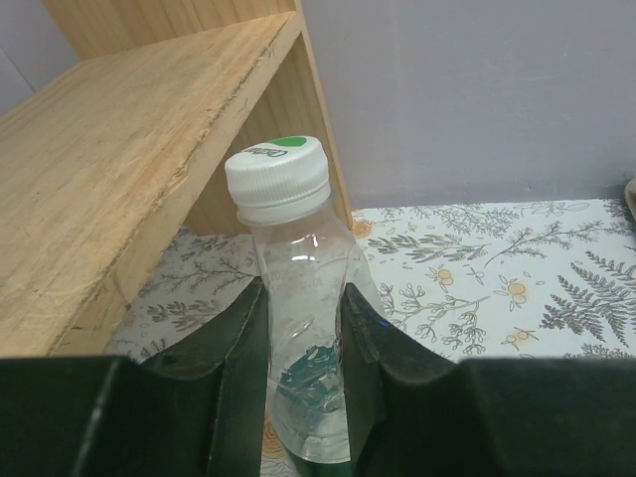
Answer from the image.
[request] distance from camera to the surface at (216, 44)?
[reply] It's roughly 25.8 centimetres from the lens.
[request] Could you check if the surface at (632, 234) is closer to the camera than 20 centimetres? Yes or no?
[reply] No
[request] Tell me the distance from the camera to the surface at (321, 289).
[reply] Depth: 13.6 centimetres.
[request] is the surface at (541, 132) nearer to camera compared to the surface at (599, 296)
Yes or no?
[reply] No
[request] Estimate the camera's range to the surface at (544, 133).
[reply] Looks like 35.0 centimetres.
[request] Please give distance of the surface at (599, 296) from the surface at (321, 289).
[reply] Looks like 27.0 centimetres.
